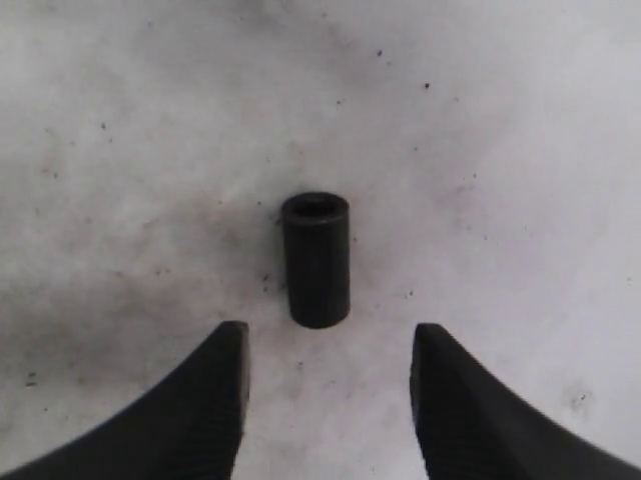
How far does the spot at (307, 285) lie from the point of view of this shot, in cm? Reply in plain English. Looks like 13.7 centimeters.
Estimate depth: the black sleeve at (315, 260). I need it in cm. Reply in plain English. Depth: 13.3 centimeters.
distance from the black sleeve at (315, 260) to the spot at (97, 462), in cm? Reply in plain English. Approximately 7.8 centimeters.
For my depth test, please say which of the spot at (306, 298) and the spot at (397, 382) is the farther object. Reply in plain English. The spot at (397, 382), by depth.
